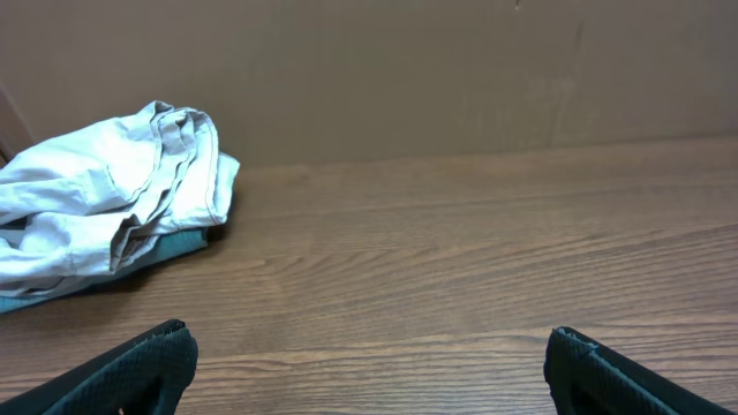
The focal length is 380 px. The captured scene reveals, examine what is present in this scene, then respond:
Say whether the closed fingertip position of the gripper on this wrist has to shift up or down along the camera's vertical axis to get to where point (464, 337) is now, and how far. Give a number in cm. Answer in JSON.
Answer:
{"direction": "down", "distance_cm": 7.0}

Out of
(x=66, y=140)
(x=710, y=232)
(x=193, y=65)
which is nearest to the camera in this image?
(x=710, y=232)

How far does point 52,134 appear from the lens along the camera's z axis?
0.556m

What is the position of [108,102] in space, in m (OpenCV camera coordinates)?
(-0.377, -0.153, 0.534)

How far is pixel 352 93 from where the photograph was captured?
0.555 m

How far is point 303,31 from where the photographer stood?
50.0 centimetres

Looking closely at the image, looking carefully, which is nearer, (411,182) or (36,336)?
(36,336)

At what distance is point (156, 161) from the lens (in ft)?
1.364

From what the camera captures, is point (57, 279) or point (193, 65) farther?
point (193, 65)

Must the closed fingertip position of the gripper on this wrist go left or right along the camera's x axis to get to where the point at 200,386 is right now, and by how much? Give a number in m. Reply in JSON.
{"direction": "left", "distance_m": 0.124}

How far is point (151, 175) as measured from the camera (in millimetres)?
397

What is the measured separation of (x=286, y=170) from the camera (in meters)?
0.596

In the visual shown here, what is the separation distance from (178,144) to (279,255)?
0.179 meters

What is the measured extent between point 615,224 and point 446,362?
288mm

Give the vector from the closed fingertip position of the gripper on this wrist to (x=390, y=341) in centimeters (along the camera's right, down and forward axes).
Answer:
(1.7, 7.4, 20.6)

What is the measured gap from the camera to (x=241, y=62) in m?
0.517

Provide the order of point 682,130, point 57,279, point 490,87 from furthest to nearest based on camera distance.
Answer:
point 682,130
point 490,87
point 57,279

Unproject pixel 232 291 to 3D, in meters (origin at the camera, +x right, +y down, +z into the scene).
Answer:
(-0.133, 0.080, 0.360)

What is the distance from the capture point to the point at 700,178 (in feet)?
1.691

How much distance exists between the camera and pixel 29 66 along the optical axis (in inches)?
19.66

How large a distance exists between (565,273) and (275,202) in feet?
1.173

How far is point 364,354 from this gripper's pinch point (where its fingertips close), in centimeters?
21.2

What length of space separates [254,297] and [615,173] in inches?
20.48

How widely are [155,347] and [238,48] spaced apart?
1.673 feet

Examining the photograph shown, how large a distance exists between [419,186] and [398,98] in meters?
0.141

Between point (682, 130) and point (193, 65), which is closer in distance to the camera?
point (193, 65)

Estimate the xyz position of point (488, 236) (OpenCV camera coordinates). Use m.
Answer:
(0.132, 0.032, 0.419)
